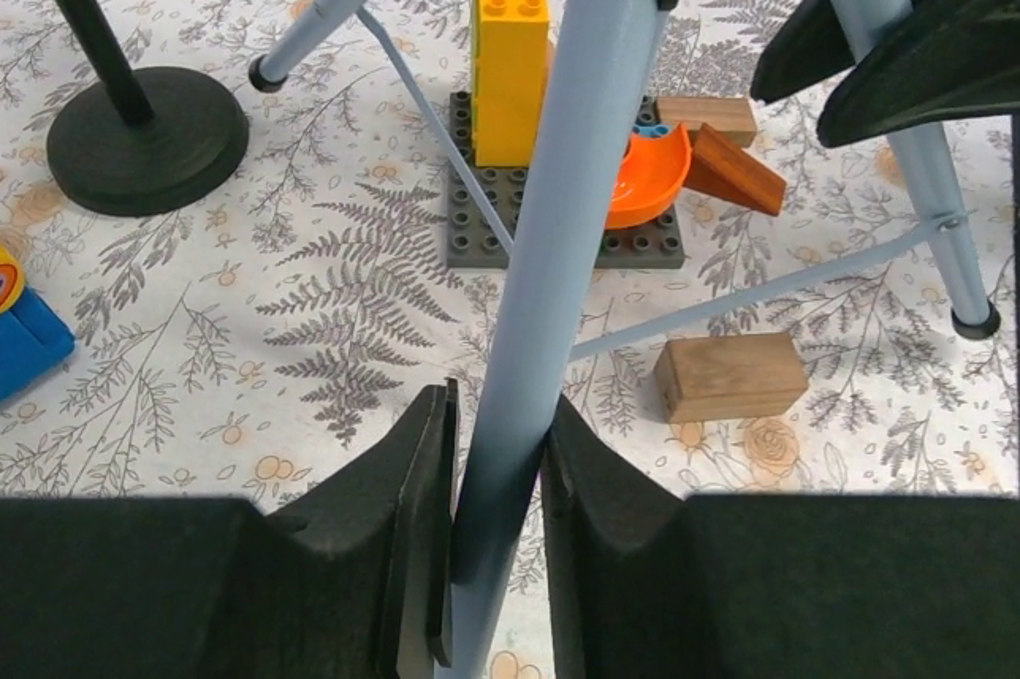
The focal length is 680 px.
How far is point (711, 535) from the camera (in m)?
0.039
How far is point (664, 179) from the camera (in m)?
0.348
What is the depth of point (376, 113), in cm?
42.5
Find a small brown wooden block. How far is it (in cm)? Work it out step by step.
Position in the image: (729, 377)
Edge pixels: (727, 337), (734, 419)
Size in the image = √((734 − 727)² + (419 − 337)²) = 82 px
Physical size ≈ 3.8 cm
Distance from the camera = focal length × physical size / size in the image = 680 × 3.8 / 82 = 31.5 cm
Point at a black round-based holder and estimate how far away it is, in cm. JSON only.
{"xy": [146, 140], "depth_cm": 37.8}
